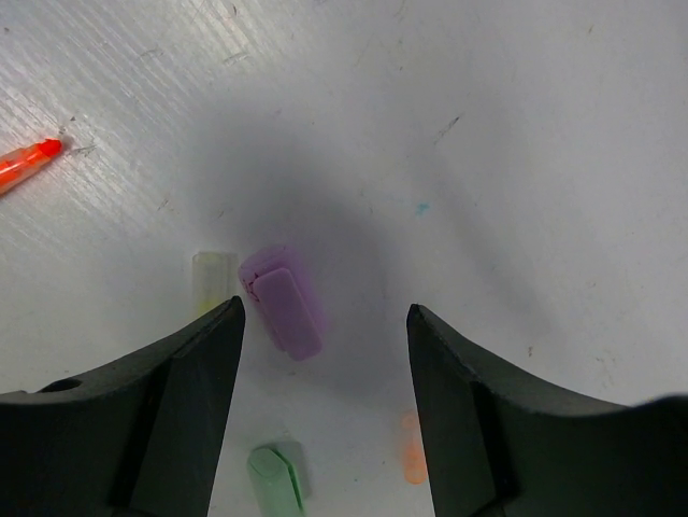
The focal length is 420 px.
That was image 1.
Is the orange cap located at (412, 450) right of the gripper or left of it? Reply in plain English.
For the orange cap located at (412, 450), it's right.
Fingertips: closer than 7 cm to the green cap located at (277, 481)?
no
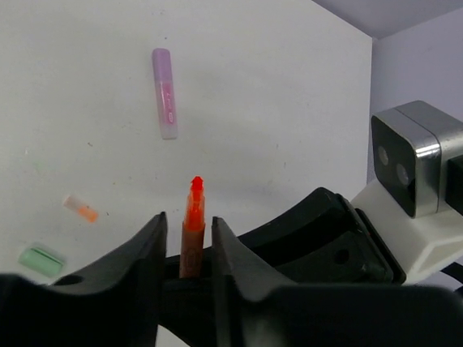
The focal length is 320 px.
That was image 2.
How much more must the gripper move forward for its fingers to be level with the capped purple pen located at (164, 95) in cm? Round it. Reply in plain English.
The capped purple pen located at (164, 95) is 28 cm ahead.
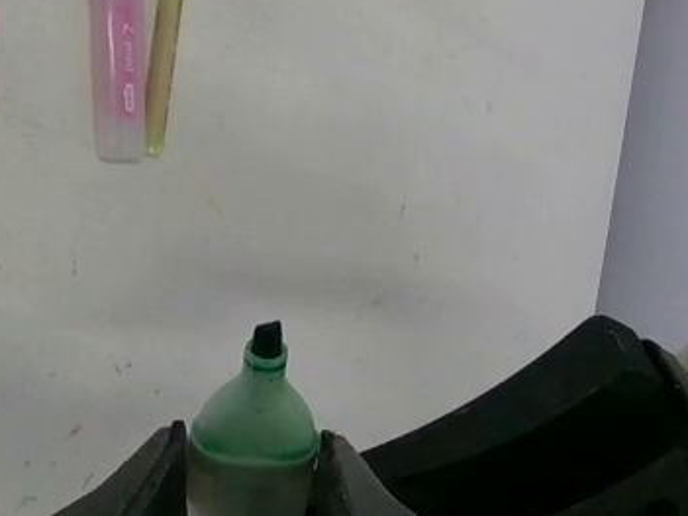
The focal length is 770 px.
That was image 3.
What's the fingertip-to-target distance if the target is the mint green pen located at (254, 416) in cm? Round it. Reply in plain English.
About 2 cm from the mint green pen located at (254, 416).
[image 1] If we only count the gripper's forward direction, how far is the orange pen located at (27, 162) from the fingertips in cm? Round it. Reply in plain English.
3 cm.
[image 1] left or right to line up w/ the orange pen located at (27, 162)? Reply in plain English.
Hmm, left.
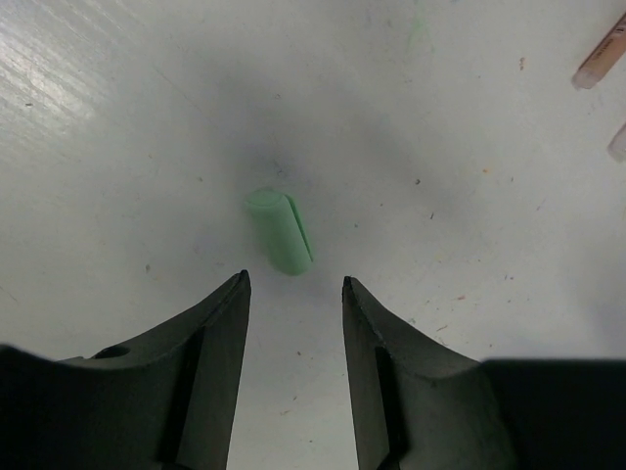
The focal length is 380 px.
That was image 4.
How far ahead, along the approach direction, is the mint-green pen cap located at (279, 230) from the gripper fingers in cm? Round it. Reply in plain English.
Roughly 3 cm.
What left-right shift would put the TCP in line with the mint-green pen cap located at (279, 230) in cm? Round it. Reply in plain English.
Roughly 1 cm to the left.
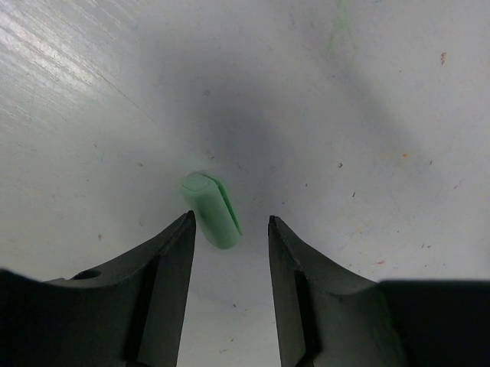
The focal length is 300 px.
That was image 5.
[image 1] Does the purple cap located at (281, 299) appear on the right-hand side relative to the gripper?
no
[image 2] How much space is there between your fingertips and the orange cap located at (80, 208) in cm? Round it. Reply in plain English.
About 27 cm straight-line.
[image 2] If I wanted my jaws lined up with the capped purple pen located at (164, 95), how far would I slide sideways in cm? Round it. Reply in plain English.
Looks like 5 cm to the left.
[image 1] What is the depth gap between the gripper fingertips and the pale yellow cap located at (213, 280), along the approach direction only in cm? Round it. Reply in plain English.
About 2 cm along the axis.
